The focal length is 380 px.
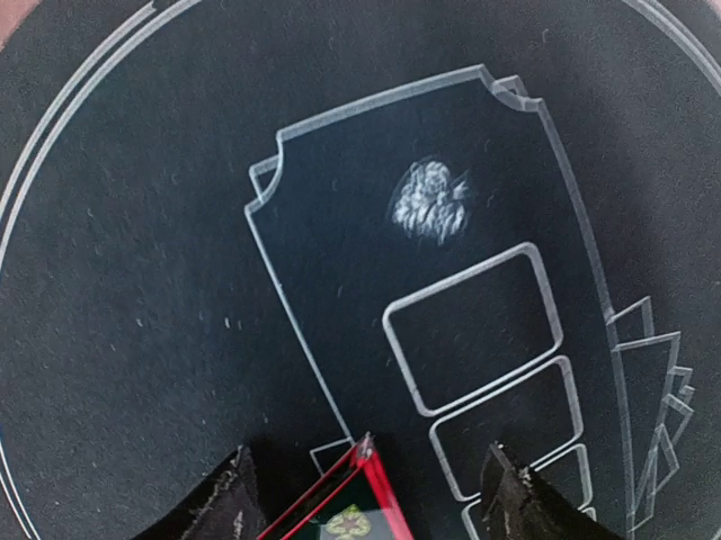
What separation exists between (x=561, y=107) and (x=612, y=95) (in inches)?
0.96

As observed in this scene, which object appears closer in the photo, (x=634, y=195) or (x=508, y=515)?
(x=508, y=515)

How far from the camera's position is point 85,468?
87 millimetres

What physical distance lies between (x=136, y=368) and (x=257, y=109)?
0.245ft

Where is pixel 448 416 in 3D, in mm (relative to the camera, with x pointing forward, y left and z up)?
(98, -23, -41)

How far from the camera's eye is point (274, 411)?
0.303 ft

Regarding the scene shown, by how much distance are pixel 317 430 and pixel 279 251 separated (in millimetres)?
47

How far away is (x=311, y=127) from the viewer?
3.50 inches

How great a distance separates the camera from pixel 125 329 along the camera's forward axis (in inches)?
3.41

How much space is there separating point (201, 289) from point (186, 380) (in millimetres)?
25

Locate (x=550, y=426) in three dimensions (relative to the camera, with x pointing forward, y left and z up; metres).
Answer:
(0.102, -0.057, -0.049)

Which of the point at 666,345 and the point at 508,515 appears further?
the point at 666,345

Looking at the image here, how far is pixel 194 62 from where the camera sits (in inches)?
3.31

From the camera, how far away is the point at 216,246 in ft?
0.289

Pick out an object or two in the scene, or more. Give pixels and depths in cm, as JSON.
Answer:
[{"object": "red marker", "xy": [358, 494], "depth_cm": 9.3}, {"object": "black mat", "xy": [169, 281], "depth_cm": 8.7}]

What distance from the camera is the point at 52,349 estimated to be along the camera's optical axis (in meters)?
0.084

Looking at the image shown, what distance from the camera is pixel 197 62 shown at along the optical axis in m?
0.084
